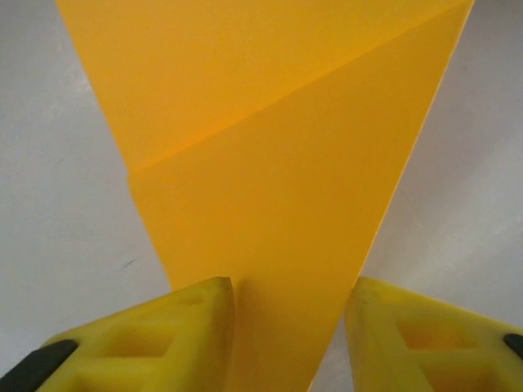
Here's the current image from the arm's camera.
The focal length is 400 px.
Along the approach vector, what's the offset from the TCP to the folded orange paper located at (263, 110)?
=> 3.2 centimeters along the approach axis.
